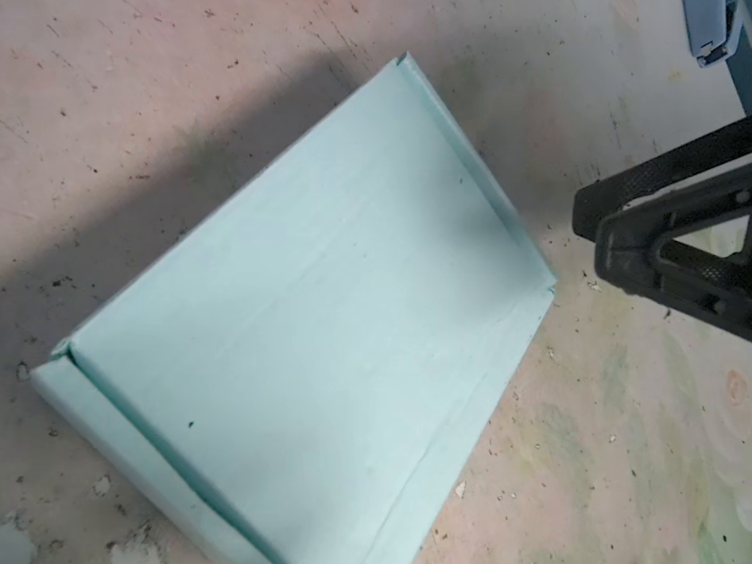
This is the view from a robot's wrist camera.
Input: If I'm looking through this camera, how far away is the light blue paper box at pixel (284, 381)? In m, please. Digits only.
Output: 0.142
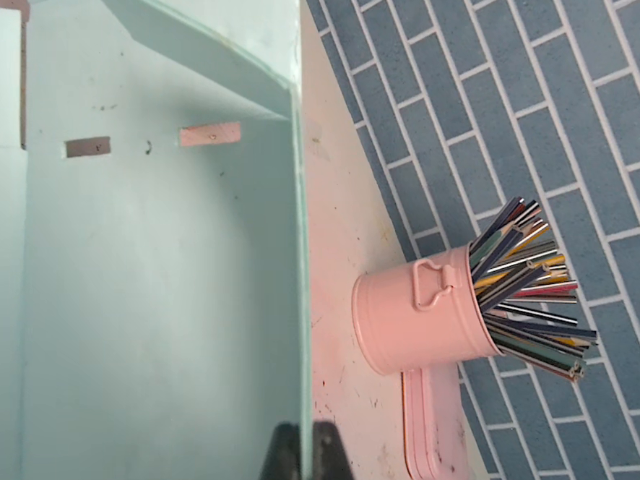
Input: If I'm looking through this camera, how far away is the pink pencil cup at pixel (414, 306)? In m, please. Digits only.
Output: 0.426
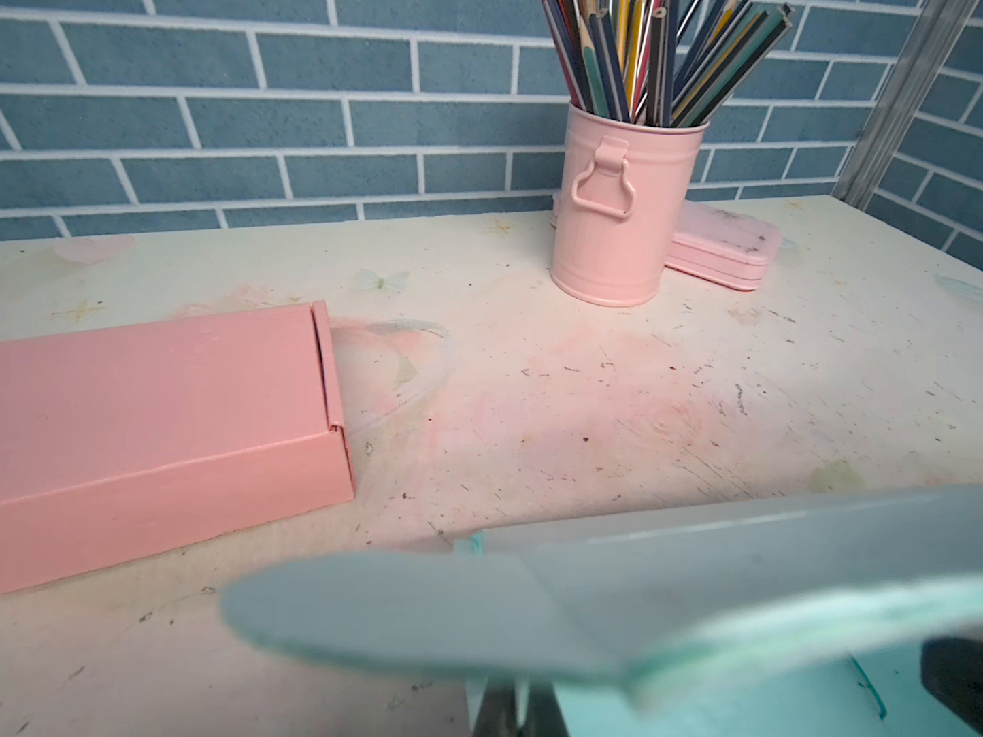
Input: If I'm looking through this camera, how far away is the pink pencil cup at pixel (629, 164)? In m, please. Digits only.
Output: 0.297
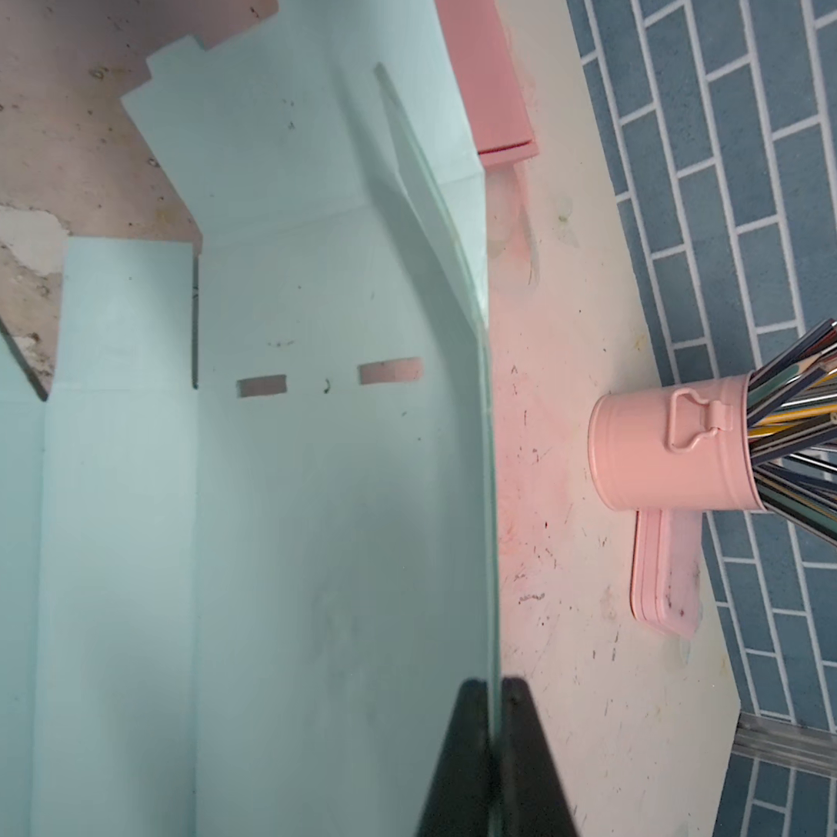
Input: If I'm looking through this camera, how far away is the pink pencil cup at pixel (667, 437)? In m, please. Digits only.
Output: 0.367
